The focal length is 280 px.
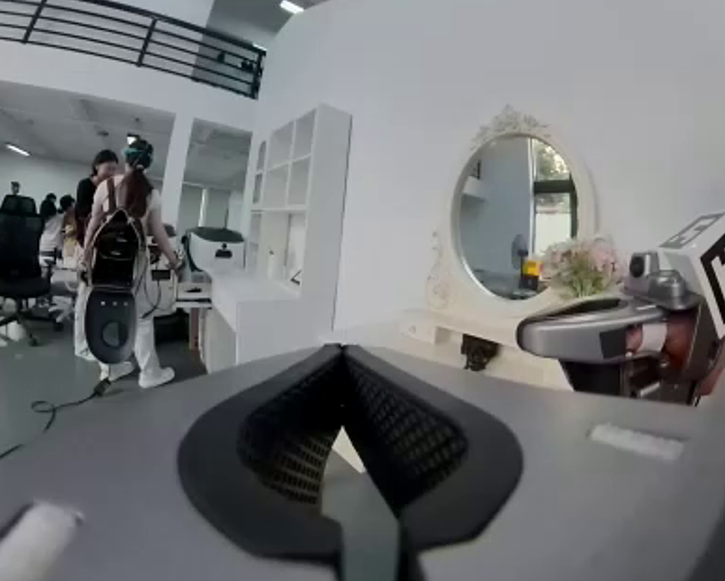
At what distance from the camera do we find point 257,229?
2054mm

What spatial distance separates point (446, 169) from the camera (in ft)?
3.547

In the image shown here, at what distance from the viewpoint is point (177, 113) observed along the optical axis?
228.6cm

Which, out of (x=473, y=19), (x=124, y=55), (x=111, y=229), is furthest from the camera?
(x=124, y=55)

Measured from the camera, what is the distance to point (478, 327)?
3.157ft

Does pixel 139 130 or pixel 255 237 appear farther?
pixel 139 130

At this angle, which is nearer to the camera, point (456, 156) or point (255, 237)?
point (456, 156)

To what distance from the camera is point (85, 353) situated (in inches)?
59.61

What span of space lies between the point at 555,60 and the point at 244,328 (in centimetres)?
173.5

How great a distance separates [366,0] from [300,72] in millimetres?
921

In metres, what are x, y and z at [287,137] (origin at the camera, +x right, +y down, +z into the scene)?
(-0.527, -1.066, 1.749)

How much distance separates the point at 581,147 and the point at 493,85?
0.431m

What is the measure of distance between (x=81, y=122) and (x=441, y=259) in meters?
4.419

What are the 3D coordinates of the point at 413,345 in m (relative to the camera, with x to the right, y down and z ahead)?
(0.180, 0.200, 1.038)

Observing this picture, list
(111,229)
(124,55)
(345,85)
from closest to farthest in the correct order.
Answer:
1. (111,229)
2. (345,85)
3. (124,55)

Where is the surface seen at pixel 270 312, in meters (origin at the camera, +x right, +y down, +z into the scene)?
(-0.470, 0.122, 1.445)

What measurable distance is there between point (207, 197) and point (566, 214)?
22.453 feet

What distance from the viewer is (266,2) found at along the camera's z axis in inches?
110.83

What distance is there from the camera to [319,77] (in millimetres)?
1762

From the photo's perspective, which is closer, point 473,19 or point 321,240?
point 473,19

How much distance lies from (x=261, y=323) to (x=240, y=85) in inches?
128.49

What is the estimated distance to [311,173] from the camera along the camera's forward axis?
1.427 m

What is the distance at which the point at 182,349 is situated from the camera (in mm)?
2165
